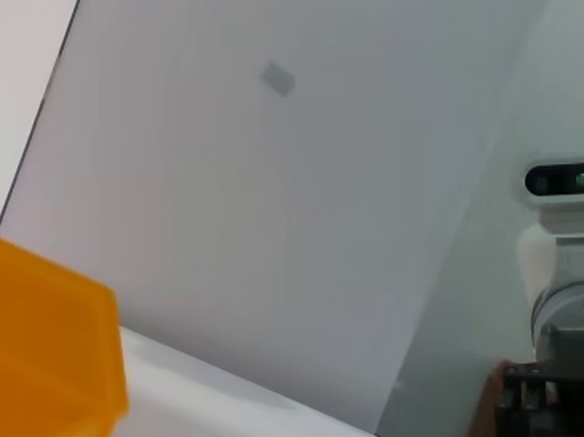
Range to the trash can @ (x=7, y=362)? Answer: About 582 millimeters.
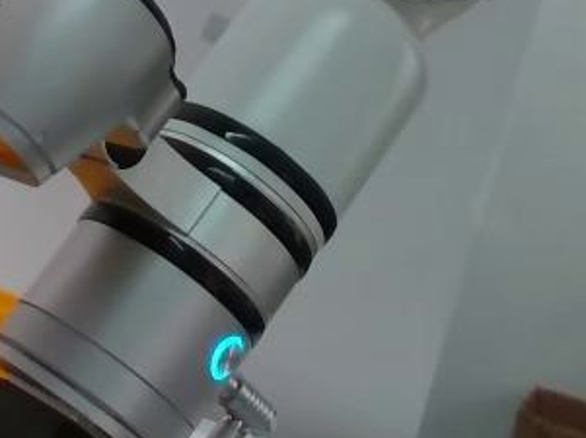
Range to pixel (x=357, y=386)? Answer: About 853 millimeters.
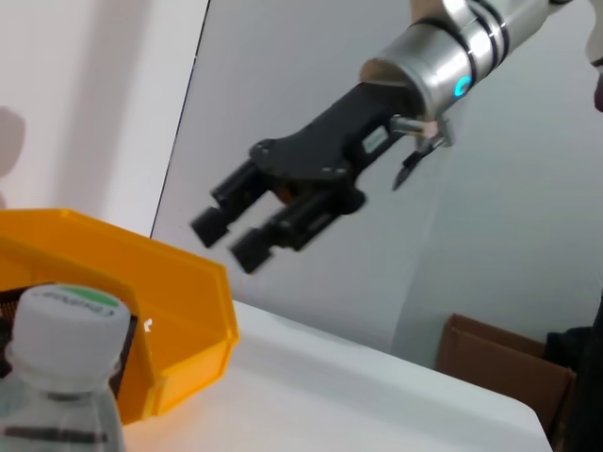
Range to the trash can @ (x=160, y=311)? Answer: About 536 millimeters.
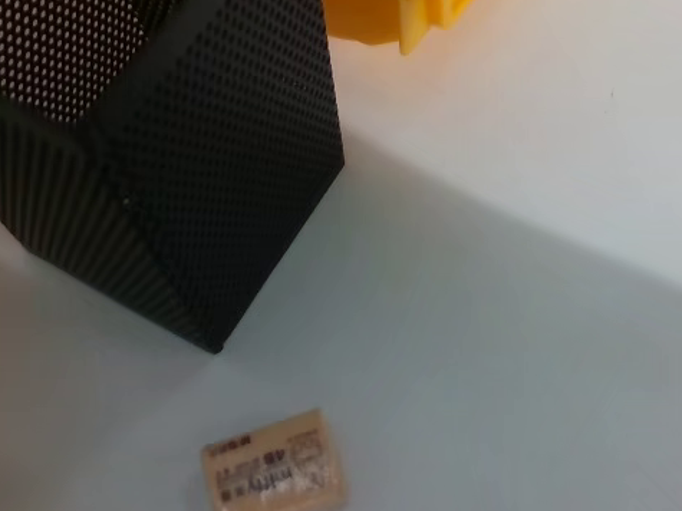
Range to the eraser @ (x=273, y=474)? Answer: About 214 millimeters.
